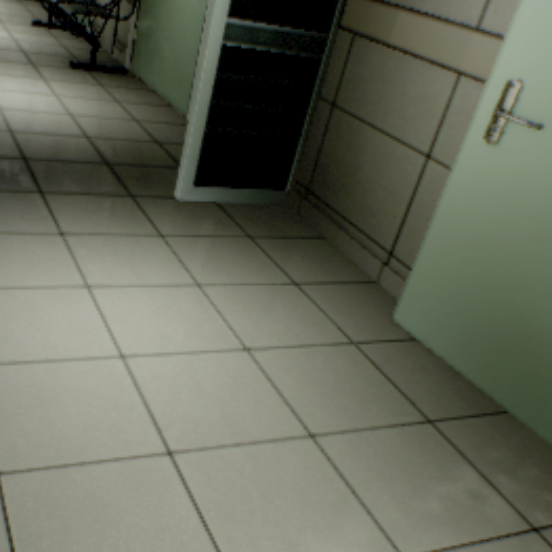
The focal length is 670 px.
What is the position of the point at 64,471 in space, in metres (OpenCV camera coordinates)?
(-0.59, 0.54, 1.75)

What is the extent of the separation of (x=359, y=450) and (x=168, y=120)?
3732mm

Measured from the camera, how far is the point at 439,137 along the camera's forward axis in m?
3.15

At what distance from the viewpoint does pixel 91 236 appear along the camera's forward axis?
311 cm

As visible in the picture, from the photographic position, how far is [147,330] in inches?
98.7

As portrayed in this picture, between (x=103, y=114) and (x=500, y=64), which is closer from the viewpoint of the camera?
(x=500, y=64)

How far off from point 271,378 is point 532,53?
1.42 m

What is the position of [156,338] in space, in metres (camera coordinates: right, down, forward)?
(-0.46, 0.24, 2.47)

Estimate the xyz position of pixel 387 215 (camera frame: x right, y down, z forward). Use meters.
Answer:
(0.52, -0.28, 3.43)

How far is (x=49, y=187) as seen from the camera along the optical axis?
3510 mm

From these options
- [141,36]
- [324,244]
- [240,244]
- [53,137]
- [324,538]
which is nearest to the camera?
[324,538]

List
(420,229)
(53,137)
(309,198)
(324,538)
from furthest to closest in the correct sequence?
(53,137) > (309,198) > (420,229) > (324,538)

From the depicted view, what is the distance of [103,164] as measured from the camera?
4035 millimetres

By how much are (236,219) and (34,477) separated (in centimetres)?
226

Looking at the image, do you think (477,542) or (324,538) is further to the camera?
(477,542)

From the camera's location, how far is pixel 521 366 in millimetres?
2551

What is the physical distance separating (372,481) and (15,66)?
510 cm

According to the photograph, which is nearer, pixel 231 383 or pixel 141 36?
pixel 231 383

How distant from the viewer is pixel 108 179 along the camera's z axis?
12.6 ft

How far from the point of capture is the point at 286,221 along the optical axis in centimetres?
392

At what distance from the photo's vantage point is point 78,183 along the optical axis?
3.66m

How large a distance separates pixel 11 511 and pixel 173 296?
1.33 metres

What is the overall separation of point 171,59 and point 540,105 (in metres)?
3.88
